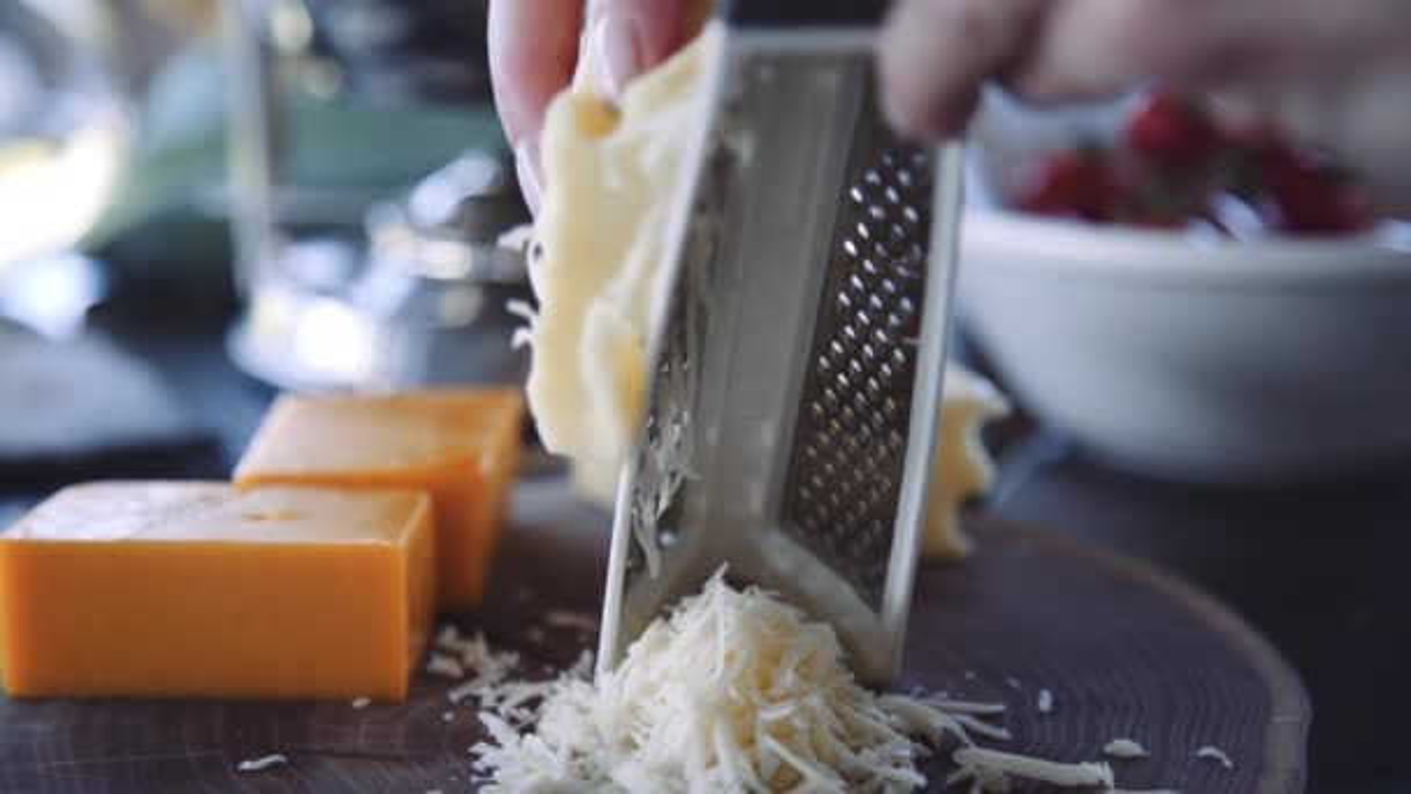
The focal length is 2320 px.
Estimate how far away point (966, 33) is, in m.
0.42
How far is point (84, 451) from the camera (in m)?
0.72
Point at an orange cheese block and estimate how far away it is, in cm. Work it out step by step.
Pixel: (407, 458)
Opposite edges: (265, 421), (507, 493)
Apparent span = sqrt((507 - 265)^2 + (493 - 421)^2) = 252 px
True span ≈ 6.5 cm
Distance = focal length * true span / apparent span = 2320 * 6.5 / 252 = 59.8 cm
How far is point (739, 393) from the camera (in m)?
0.54
